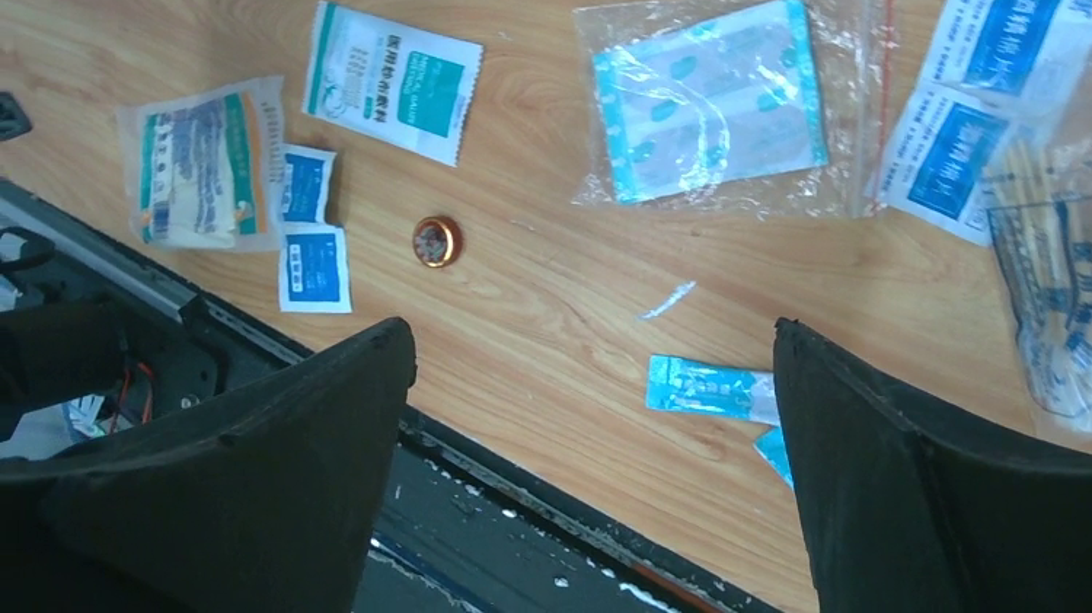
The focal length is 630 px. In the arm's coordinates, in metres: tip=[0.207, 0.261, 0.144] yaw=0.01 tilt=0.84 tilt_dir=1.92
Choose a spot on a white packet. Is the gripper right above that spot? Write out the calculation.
White packet: pixel (392, 73)
Going straight down, the gripper lands at: (707, 272)
Offset right in the image ≈ -0.158 m
Offset up in the image ≈ 0.096 m
Image right, in the arm's axes = (cos(yaw), sin(yaw)) = (cos(0.01), sin(0.01)) = (1.000, 0.010)
Image up, in the arm's axes = (-sin(yaw), cos(yaw)) = (-0.010, 1.000)
Move = offset right * image right + offset up * image up = -0.158 * (1.000, 0.010) + 0.096 * (-0.010, 1.000) = (-0.159, 0.094) m
Target = tip + move = (0.207, 0.261) + (-0.159, 0.094) = (0.048, 0.355) m
Distance to move = sqrt((-0.159)^2 + 0.094^2) = 0.185 m
Lined up (within 0.02 m)? 0.185 >= 0.02, so no
